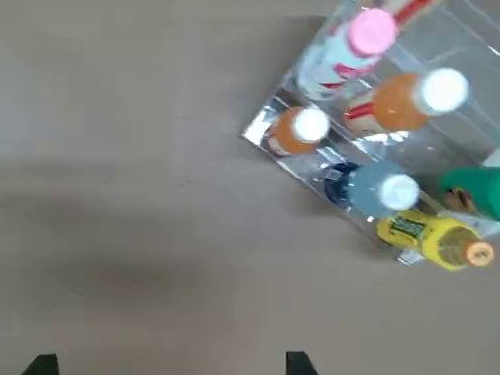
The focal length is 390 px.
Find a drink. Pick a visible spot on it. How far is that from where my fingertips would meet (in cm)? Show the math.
Where the fingertips would meet: pixel (176, 355), depth ≈ 15.6 cm
Drink: pixel (403, 103), depth ≈ 38.0 cm
Forward = object depth − fingertip depth = 38.0 − 15.6 = 22.4 cm
Right of the fingertips ≈ 21.2 cm
Down from the fingertips ≈ -16.9 cm
Distance = √(forward² + right² + down²) = √(22.4² + 21.2² + (-16.9)²) = 35.2 cm
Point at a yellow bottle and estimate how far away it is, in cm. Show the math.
Location: (450, 243)
Opposite edges: (427, 258), (446, 217)
Size in pixels = √((446 − 427)² + (258 − 217)²) = 45 px
Real size ≈ 5.8 cm
Distance from the camera = focal length × real size / size in pixels = 390 × 5.8 / 45 = 50.3 cm
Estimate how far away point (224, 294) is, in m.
0.687
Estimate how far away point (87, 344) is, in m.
0.717
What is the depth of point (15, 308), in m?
0.718
